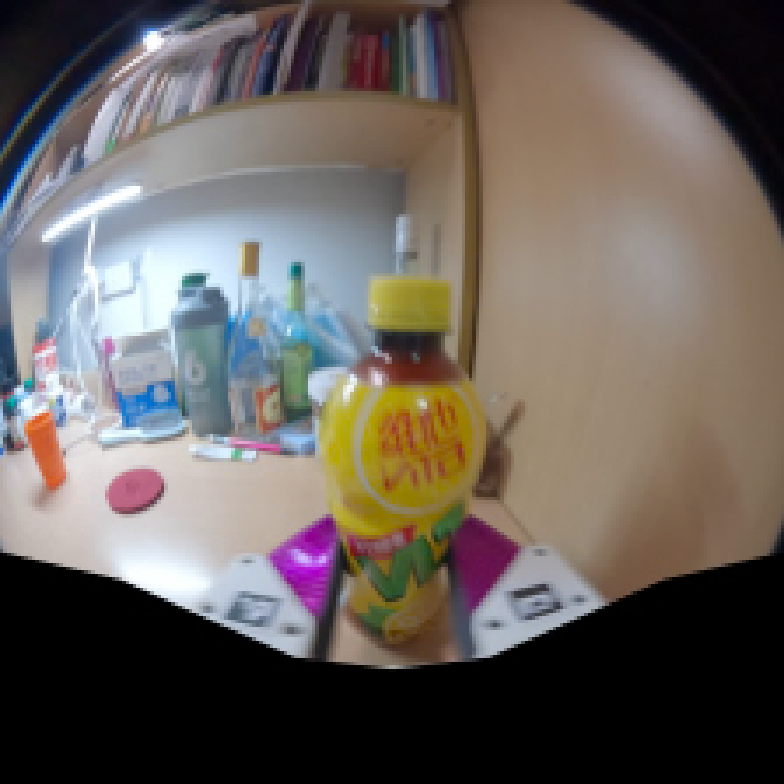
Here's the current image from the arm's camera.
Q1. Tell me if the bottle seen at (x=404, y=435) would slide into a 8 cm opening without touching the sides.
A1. Yes.

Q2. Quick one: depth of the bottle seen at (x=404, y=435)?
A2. 81 mm.

